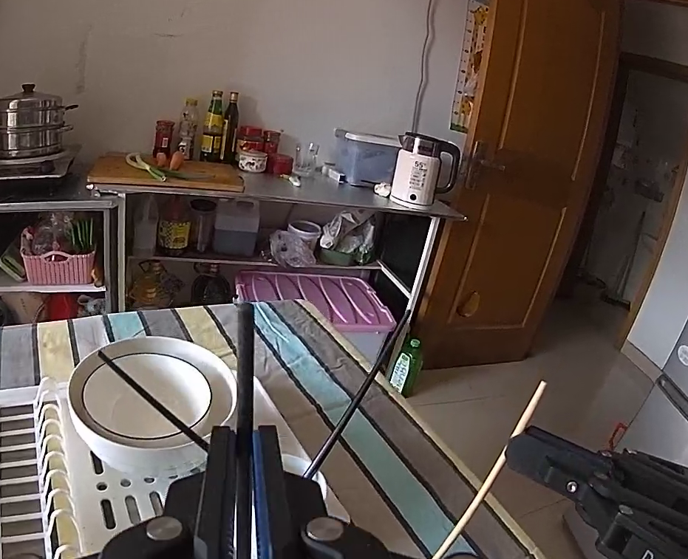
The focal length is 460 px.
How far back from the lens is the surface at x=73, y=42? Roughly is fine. 48in.
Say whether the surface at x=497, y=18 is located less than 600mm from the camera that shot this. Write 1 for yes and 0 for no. 0
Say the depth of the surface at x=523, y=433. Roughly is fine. 8in.
